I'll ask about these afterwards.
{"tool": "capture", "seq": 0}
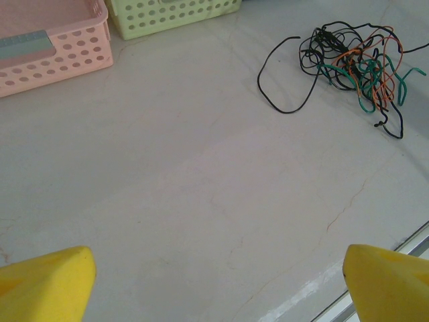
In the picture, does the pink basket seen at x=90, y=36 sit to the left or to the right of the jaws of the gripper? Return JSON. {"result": "left"}
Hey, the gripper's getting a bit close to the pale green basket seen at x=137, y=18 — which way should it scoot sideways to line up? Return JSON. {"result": "left"}
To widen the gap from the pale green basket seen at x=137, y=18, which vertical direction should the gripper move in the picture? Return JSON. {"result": "down"}
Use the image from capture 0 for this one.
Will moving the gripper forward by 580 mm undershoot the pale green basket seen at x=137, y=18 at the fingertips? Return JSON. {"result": false}
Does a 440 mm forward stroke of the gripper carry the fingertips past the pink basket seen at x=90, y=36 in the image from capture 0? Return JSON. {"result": true}
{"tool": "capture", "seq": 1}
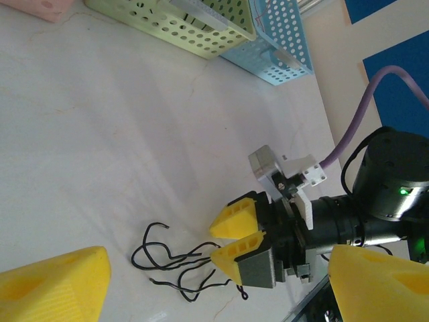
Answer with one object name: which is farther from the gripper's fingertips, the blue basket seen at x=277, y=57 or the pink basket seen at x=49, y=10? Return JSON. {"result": "blue basket"}
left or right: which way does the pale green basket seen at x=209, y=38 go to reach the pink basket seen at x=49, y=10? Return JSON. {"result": "left"}
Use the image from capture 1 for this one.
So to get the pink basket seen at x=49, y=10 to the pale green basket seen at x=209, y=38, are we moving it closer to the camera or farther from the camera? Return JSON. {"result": "farther"}
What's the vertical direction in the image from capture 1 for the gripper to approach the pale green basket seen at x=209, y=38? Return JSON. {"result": "up"}
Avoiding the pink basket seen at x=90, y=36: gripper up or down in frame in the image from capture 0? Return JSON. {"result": "down"}
